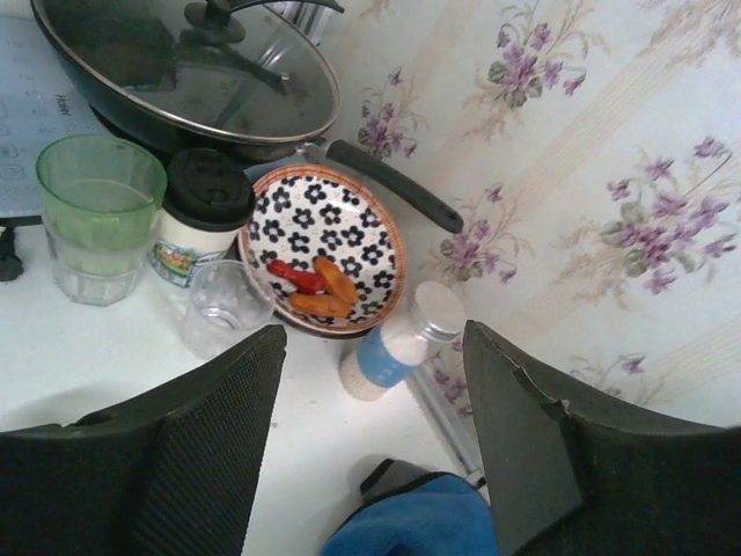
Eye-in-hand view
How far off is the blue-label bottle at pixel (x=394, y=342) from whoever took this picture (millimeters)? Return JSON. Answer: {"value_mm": 417}
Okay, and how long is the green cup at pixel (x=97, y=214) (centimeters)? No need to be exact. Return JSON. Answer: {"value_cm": 15}
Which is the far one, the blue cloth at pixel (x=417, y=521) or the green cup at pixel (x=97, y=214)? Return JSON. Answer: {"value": "blue cloth"}
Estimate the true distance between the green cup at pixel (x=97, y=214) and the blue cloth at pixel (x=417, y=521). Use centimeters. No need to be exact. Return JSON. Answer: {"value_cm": 33}
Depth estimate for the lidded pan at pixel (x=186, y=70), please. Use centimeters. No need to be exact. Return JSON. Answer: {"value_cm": 52}
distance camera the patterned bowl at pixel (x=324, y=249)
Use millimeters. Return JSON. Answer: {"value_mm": 535}
